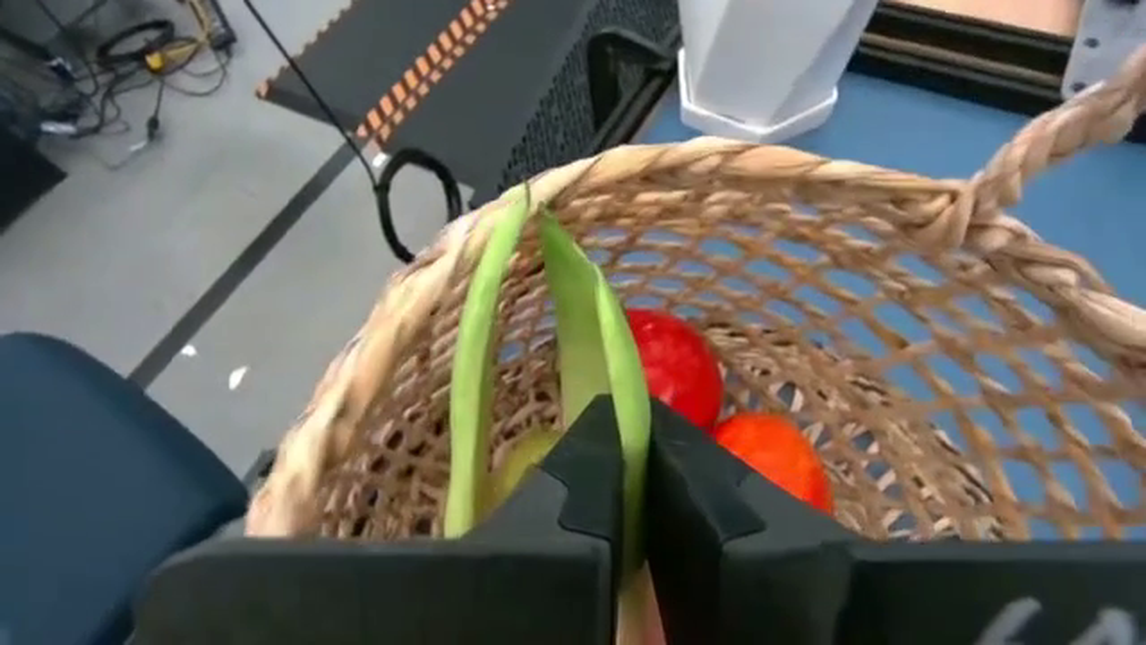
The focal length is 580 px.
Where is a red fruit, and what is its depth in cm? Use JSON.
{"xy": [761, 438], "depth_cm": 27.0}
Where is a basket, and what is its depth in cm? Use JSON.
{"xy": [964, 346], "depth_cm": 22.7}
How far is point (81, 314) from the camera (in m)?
1.554
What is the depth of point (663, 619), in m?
0.087
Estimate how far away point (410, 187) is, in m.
1.603
